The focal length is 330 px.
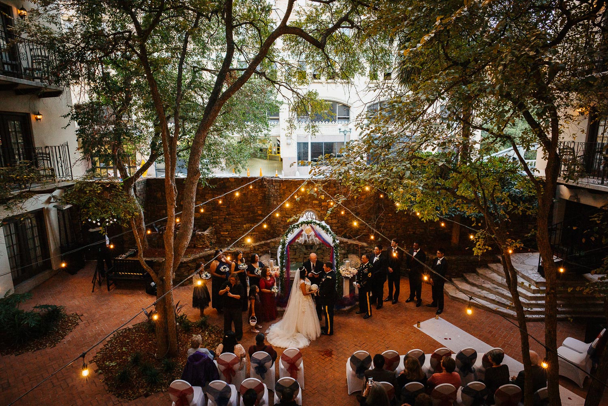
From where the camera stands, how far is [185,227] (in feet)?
22.2

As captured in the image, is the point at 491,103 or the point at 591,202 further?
the point at 591,202

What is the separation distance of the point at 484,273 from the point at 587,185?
353 centimetres

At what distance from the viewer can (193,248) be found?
487 inches

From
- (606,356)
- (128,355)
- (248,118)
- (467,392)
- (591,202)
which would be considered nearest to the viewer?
(606,356)

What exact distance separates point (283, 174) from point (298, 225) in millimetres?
11275

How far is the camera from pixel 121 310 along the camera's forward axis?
8.92m

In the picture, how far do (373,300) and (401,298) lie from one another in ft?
3.59

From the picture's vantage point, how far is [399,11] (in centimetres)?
561

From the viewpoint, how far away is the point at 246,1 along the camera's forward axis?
27.6ft

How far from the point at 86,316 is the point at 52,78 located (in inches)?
264

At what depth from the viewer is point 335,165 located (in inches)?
225

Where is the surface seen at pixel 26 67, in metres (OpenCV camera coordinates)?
(-7.92, -3.85, 9.45)

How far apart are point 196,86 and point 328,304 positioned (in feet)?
22.7

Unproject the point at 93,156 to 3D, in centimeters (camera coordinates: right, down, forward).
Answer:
(-569, -125, 895)

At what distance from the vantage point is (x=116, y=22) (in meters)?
7.41

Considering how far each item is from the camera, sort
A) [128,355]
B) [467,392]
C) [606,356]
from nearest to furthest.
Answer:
[606,356]
[467,392]
[128,355]

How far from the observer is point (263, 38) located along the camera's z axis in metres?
8.95

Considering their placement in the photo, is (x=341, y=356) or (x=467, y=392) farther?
(x=341, y=356)

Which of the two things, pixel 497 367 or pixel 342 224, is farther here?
pixel 342 224

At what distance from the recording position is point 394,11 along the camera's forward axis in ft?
18.8

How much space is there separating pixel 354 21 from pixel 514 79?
558 centimetres

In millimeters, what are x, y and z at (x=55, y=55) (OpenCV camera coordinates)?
(-6005, -3564, 8016)
